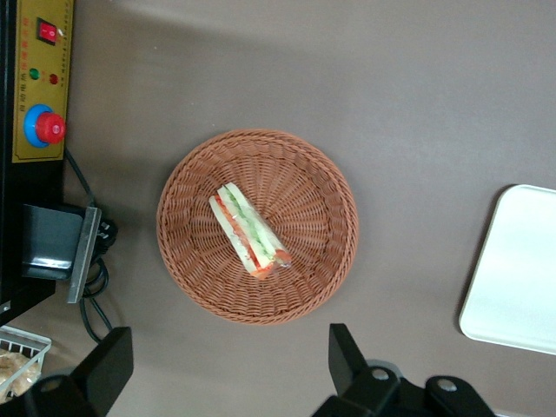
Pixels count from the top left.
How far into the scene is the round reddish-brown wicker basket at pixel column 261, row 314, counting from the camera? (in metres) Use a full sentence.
The range from the camera to the round reddish-brown wicker basket at pixel column 261, row 314 is 0.525 metres.
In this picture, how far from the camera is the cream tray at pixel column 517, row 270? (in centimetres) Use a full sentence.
Seen from the camera, the cream tray at pixel column 517, row 270 lies at a depth of 54.0 centimetres.
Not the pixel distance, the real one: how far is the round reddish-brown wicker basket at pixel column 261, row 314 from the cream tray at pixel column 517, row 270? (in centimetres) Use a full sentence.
The direct distance between the round reddish-brown wicker basket at pixel column 261, row 314 and the cream tray at pixel column 517, row 270 works out to 41.6 centimetres.
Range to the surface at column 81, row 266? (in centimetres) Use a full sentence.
The depth of the surface at column 81, row 266 is 48.7 centimetres.
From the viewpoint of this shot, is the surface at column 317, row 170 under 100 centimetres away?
Yep
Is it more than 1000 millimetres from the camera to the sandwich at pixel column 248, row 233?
Nope
